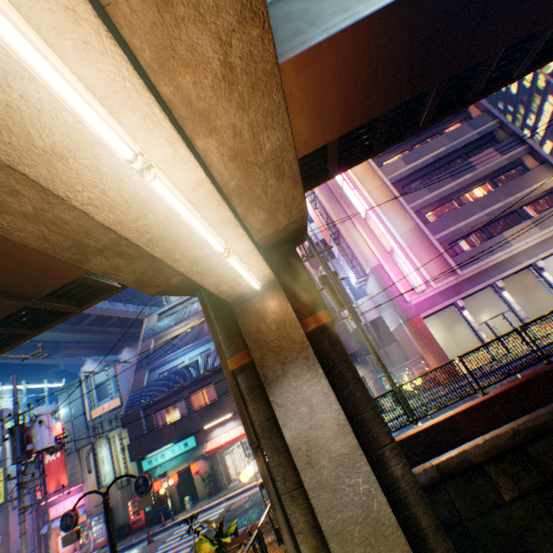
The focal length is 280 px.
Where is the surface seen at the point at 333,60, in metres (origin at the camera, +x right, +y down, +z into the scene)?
(0.94, -3.59, 4.59)

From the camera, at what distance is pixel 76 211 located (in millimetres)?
4008

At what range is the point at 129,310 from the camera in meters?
45.2

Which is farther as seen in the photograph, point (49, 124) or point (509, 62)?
point (509, 62)

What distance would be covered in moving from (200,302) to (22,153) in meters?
6.70

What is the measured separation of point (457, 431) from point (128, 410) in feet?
65.2

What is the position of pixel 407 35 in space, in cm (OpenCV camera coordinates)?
(227, -416, 479)

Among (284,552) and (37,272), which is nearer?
(37,272)

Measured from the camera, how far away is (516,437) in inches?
300

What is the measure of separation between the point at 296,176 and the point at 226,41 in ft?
8.61

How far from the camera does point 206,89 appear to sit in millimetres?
3350

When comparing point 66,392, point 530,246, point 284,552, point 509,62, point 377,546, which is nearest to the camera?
point 377,546

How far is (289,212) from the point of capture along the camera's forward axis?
6352 mm

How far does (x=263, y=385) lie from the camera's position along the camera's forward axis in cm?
740

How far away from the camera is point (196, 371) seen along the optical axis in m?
20.7

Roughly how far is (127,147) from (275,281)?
541cm

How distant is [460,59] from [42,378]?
228 ft

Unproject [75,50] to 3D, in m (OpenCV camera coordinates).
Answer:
(-1.54, -1.73, 2.12)

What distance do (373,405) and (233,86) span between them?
7112 millimetres

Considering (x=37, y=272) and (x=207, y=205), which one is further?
(x=37, y=272)

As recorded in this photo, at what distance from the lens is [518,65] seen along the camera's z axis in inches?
360

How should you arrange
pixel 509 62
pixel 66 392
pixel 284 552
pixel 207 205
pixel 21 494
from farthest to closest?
pixel 66 392 → pixel 21 494 → pixel 509 62 → pixel 284 552 → pixel 207 205

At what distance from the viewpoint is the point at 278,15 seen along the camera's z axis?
15.3 feet
